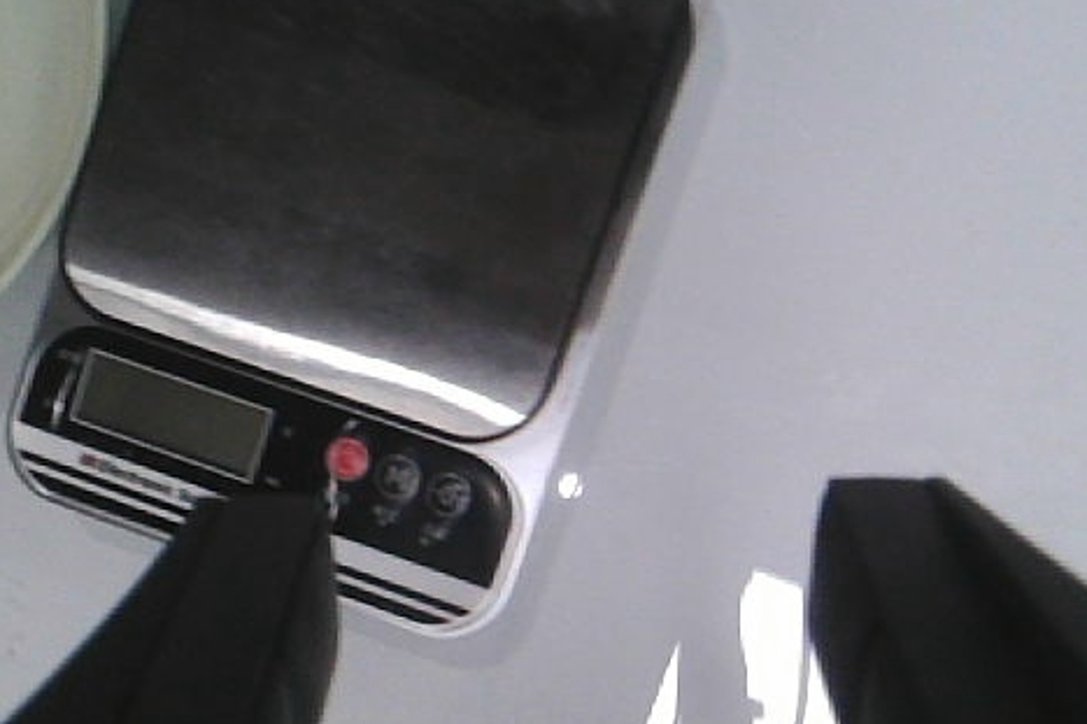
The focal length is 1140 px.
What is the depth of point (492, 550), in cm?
30.4
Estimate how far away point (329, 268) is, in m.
0.293
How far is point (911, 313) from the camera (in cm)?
31.3
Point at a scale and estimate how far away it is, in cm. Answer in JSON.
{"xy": [399, 64], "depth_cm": 28.9}
